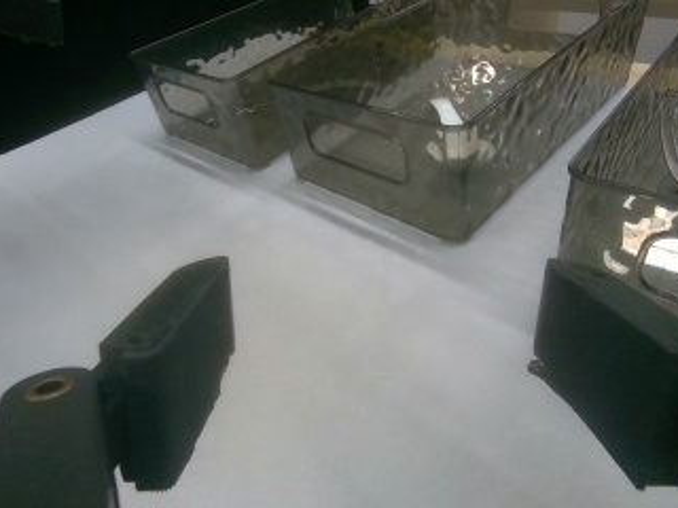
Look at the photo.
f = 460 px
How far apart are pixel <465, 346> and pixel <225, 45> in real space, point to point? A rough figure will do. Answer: 401 mm
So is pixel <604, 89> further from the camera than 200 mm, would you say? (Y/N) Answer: Y
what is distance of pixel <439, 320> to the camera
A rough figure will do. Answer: 233 mm
